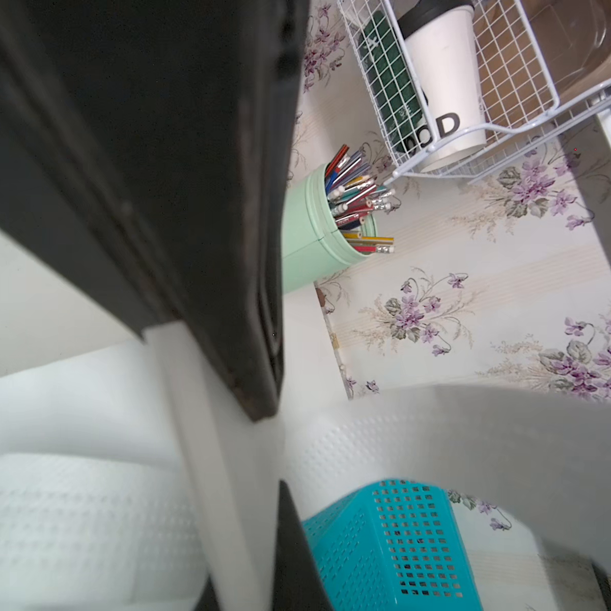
[INFO] the pencil cup at x=316, y=251 L-R distance from jaws: 57 mm right
[INFO] depth reading for the pencil cup at x=316, y=251: 347 mm
